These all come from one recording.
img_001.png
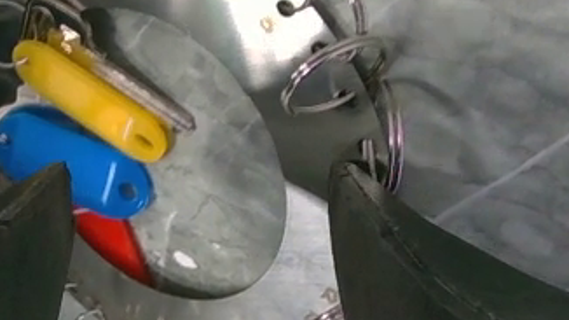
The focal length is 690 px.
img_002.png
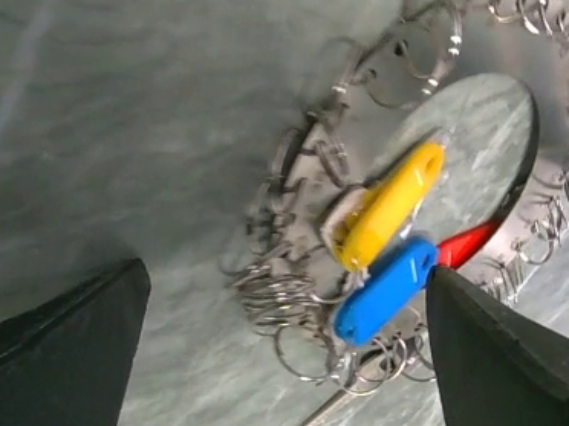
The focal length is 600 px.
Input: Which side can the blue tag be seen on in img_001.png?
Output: left
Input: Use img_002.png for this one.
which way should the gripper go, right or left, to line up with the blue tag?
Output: right
